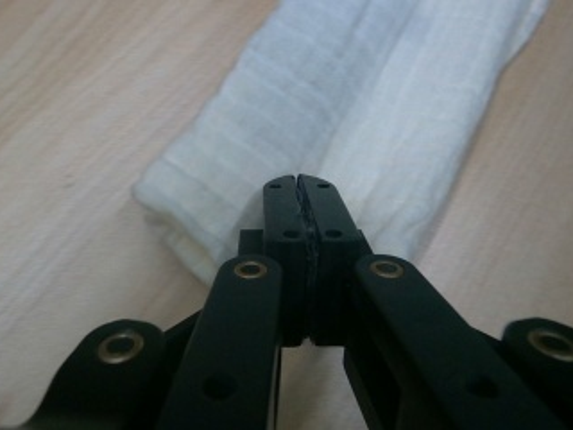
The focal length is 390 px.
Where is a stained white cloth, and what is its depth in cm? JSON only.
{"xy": [348, 103], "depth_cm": 12.9}
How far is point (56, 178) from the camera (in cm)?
11.5
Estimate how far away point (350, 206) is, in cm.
11.8
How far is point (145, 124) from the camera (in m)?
0.122
